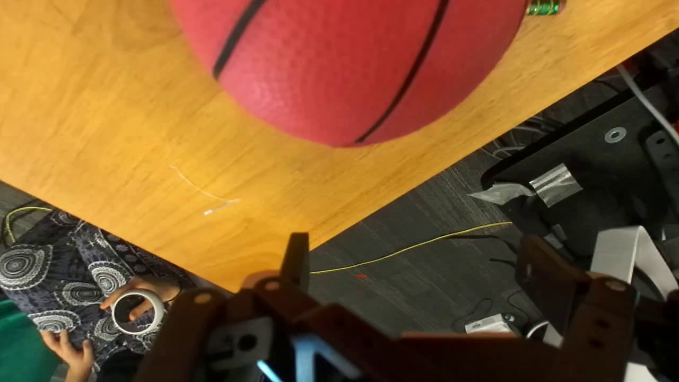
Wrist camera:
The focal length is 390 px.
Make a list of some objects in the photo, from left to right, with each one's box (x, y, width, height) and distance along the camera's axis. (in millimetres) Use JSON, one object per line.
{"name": "red basketball", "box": [173, 0, 353, 146], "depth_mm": 100}
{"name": "silver metal stand", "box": [543, 226, 136, 156], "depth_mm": 355}

